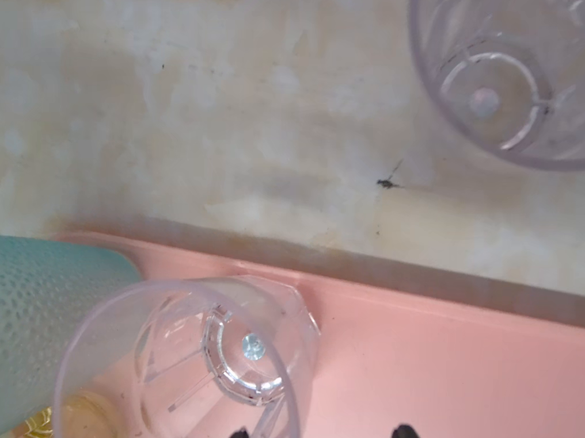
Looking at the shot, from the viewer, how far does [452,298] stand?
0.187 m

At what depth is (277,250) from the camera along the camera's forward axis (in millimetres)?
210

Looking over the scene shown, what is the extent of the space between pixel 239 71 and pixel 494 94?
0.437 ft

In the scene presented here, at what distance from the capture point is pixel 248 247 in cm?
21.4

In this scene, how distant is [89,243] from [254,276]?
10.2 centimetres

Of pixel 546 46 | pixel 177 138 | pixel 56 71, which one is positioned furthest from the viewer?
pixel 56 71

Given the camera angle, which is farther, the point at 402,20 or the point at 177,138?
the point at 177,138

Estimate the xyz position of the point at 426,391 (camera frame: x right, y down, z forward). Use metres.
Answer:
(0.067, 0.081, 0.187)

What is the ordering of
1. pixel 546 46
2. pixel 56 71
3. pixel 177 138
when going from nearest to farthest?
pixel 546 46, pixel 177 138, pixel 56 71

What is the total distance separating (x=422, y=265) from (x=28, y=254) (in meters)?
0.174

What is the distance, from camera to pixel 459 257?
0.613ft

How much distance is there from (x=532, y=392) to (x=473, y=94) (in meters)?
0.139

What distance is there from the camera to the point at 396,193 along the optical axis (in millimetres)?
195

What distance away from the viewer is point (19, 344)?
14.0 centimetres

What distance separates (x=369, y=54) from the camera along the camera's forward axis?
20.0 cm

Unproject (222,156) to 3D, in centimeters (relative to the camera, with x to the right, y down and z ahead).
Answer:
(-3.8, -3.2, 21.9)

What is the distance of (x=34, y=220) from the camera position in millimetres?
248

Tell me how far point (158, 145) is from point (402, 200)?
0.458ft

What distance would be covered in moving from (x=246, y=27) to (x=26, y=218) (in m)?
0.171

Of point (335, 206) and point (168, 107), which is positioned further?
point (168, 107)

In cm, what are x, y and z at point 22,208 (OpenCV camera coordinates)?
(-16.4, -0.5, 25.0)

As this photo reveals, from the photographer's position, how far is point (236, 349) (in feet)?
0.698
